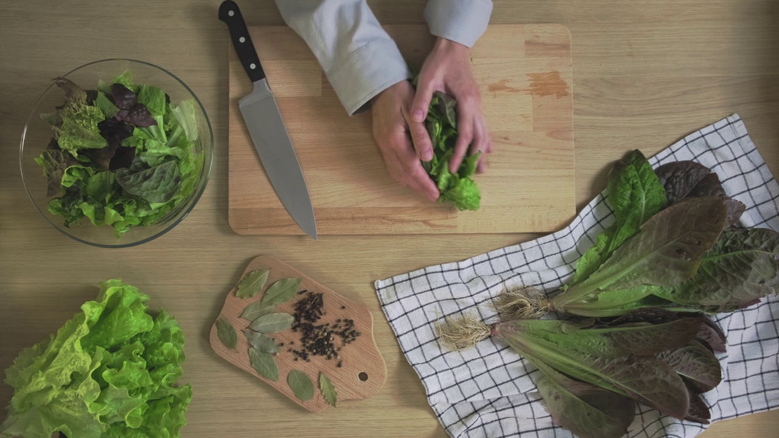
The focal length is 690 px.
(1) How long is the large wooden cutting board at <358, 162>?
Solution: It comes to about 44.1 cm.
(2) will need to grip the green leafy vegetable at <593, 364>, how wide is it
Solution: Somewhere near 13.4 cm.
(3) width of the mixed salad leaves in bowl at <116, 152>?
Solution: About 21.8 cm, judging by the image.
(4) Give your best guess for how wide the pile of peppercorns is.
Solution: 9.2 cm wide.
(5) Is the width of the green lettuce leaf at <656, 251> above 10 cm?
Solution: no
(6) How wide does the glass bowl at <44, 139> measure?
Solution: 24.0 cm wide.
